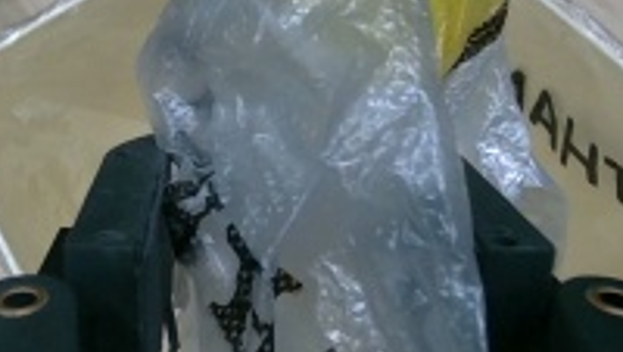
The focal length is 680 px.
Tell me the distance between the camera and the translucent tub at [26, 104]. Answer: 7.4 inches
Estimate the real-world distance between the crumpled plastic bag at [353, 110] and the translucent tub at [26, 104]. Answer: 5.6 inches
From this vantage point, how far off is the crumpled plastic bag at [353, 110]? Answer: 3.1 inches
Straight-line distance, the point at [356, 341] to the point at [151, 200]? Answer: 1.1 inches
